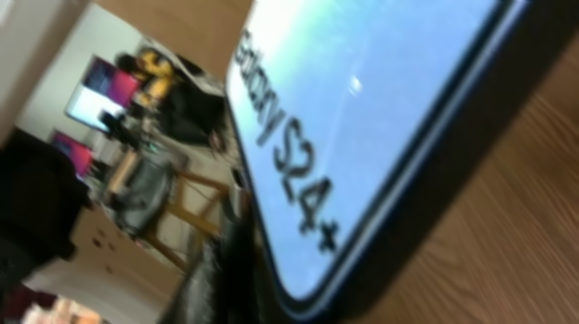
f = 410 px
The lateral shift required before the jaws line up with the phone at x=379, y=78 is 15 mm right.
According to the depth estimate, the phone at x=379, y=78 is 46 mm from the camera.
